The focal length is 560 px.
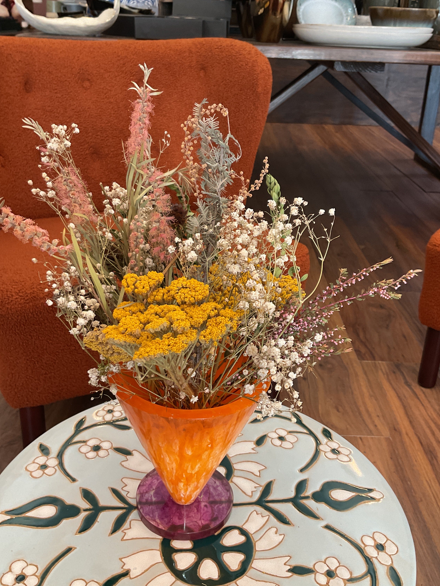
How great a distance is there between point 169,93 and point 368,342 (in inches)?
36.7

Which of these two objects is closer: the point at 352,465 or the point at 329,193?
the point at 352,465

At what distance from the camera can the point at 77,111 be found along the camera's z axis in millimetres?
1330

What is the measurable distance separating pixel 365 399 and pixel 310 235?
95 centimetres

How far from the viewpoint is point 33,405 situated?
114 centimetres

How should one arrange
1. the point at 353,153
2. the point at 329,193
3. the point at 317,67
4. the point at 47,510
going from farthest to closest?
the point at 353,153, the point at 329,193, the point at 317,67, the point at 47,510

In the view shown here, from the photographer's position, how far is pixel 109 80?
1.35 meters

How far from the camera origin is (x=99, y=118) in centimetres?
135

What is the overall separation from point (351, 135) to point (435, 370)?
3.23 metres

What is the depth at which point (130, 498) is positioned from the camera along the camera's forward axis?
2.16 ft

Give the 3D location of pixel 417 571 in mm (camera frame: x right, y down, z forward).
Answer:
(349, 492, 1007)

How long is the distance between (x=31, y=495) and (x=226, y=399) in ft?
0.87

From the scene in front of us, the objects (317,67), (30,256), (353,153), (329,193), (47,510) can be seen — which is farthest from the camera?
(353,153)

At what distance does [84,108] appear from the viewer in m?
1.33

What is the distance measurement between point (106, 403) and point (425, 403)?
960 millimetres

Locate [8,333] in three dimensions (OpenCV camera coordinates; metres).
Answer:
(-0.39, 0.07, 1.05)

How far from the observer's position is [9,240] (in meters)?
1.19

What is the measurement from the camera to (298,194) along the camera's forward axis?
2.98 metres

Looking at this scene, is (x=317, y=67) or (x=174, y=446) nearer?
(x=174, y=446)

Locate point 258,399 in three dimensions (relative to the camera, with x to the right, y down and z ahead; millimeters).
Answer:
(36, 102, 540)

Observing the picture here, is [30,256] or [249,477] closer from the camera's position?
[249,477]

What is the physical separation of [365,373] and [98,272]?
1.18 metres

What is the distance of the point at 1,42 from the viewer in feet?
4.03
